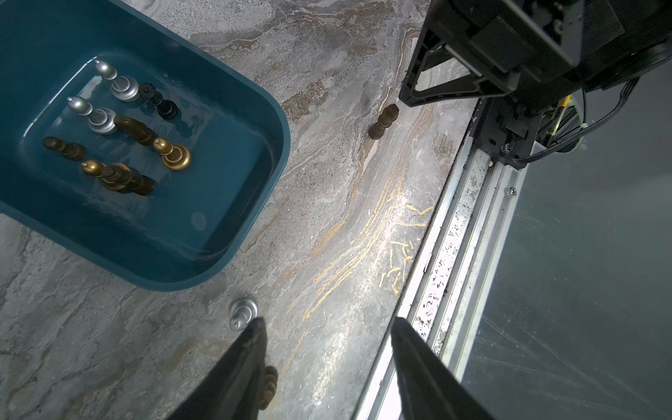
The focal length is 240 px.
[request] What is the distance between the camera and the surface at (445, 348)? Use cm. Use a full sentence.
[reply] From where the picture was taken, the surface at (445, 348) is about 24.3 cm away.
[request] Is the surface at (189, 302) or the metal rail @ (454, 235) the nearer one? Use a full sentence.
[reply] Between the surface at (189, 302) and the metal rail @ (454, 235), the one closer to the camera is the surface at (189, 302).
[request] The metal rail @ (454, 235) from the surface at (348, 125), distance? Use cm. Use a full sentence.
[reply] The distance from the metal rail @ (454, 235) to the surface at (348, 125) is 16.9 cm.
[request] If I drew a straight line from the surface at (137, 261) to the surface at (214, 127), how long would it be? Use cm. Use a full sentence.
[reply] In the real scene, the surface at (137, 261) and the surface at (214, 127) are separated by 13.4 cm, point to point.
[request] Which is the far one, the surface at (137, 261) or the surface at (214, 127)? Use a full sentence.
[reply] Ranking the surface at (137, 261) and the surface at (214, 127) by depth, the farther comes out as the surface at (214, 127).
[request] depth of the surface at (59, 163)
Use cm. Use a full sentence.
[reply] Along the camera's viewing axis, the surface at (59, 163) is 21.5 cm out.
[request] hey which is further back, the surface at (218, 280) or the surface at (348, 125)
Use a full sentence.
[reply] Of the surface at (218, 280) and the surface at (348, 125), the one sitting further away is the surface at (348, 125).
[request] Report the point-to-point distance between the surface at (445, 348) and the surface at (189, 302). Use cm. Use a full sentence.
[reply] Between the surface at (445, 348) and the surface at (189, 302), the distance is 25.6 cm.
